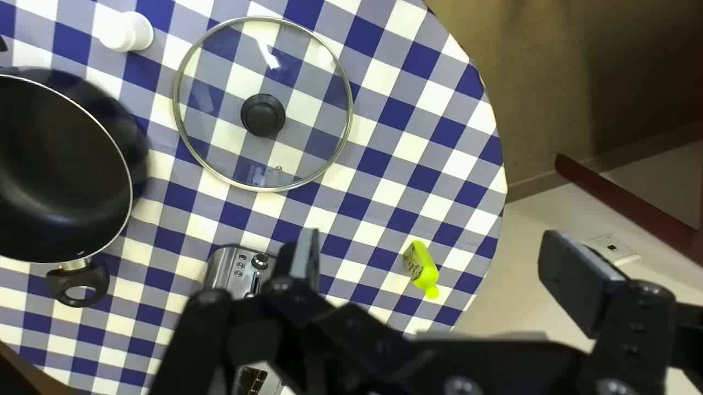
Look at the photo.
Taking x to grow rightward, would the offset dx = x_object - x_centre for the black pot @ (74,150) be positive or negative?
Options: negative | positive
negative

If only the right half of the picture were kept, would the black pot @ (74,150) be cropped out?
Options: no | yes
yes

